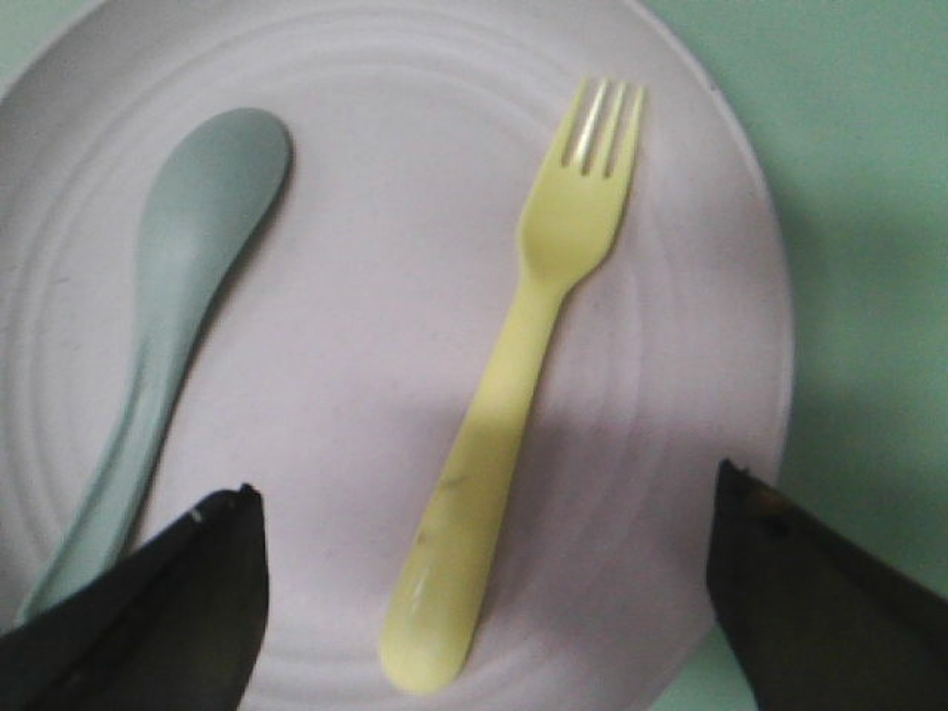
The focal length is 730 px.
whats the distance to the grey-green spoon at 218,184 from the gripper fingers
(A) 0.128 metres
(B) 0.072 metres
A
Are you pointing at the cream plate at 344,354 closely enough that the miss is under 0.02 metres?
(A) Yes
(B) No
B
wrist camera vertical offset from the tool axis to the yellow fork at 571,218
(A) up by 0.033 metres
(B) down by 0.033 metres
A
What distance along the pointing axis separates the jaws from the yellow fork at 571,218?
(A) 0.094 metres
(B) 0.157 metres
A
In the approach direction, what's the distance between the fingertips and the cream plate at 344,354?
(A) 0.087 metres
(B) 0.043 metres
A
Camera view: the yellow fork at 571,218 left or right of the gripper?
(A) right
(B) left
A
